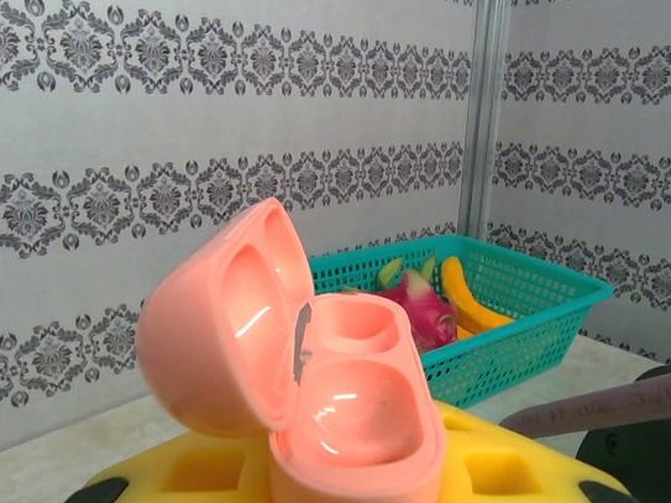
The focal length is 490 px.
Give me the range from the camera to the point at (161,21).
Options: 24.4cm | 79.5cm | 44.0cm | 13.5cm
44.0cm
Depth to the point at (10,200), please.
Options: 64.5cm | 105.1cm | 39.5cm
39.5cm
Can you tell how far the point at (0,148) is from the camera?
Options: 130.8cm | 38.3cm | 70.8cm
38.3cm
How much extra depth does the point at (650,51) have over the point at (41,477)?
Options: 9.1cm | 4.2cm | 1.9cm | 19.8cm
19.8cm
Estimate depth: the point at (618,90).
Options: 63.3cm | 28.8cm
63.3cm
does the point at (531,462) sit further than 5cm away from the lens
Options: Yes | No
Yes
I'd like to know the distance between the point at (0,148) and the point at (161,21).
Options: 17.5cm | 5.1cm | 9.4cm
17.5cm
